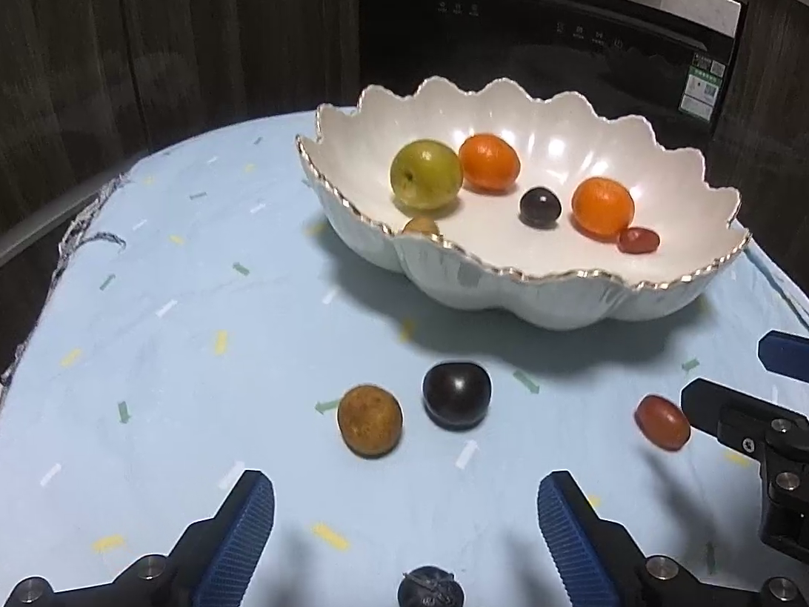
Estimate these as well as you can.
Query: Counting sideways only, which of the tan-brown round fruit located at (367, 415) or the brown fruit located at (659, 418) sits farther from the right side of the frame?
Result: The tan-brown round fruit
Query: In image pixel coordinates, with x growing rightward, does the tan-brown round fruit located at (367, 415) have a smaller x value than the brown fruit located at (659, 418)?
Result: Yes
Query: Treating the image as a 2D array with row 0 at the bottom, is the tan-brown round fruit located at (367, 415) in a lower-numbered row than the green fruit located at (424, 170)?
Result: Yes
